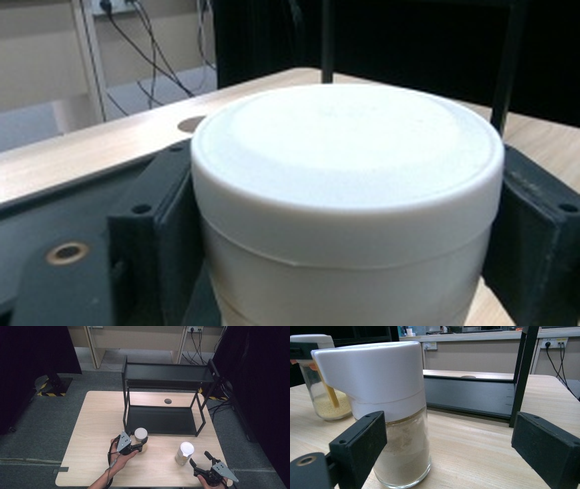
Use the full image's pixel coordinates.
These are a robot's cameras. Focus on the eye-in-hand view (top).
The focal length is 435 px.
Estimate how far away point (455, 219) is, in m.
0.07
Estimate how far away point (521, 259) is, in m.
0.08
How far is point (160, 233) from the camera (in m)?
0.07
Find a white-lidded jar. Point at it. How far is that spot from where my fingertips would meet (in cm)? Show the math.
Where the fingertips would meet: at (337, 163), depth ≈ 11.4 cm
White-lidded jar: at (343, 224), depth ≈ 6.4 cm
Ahead = object depth - fingertip depth = 6.4 - 11.4 = -5.0 cm
Right of the fingertips ≈ -0.3 cm
Down from the fingertips ≈ 0.6 cm
Distance = √(ahead² + right² + down²) = √((-5.0)² + (-0.3)² + 0.6²) = 5.0 cm
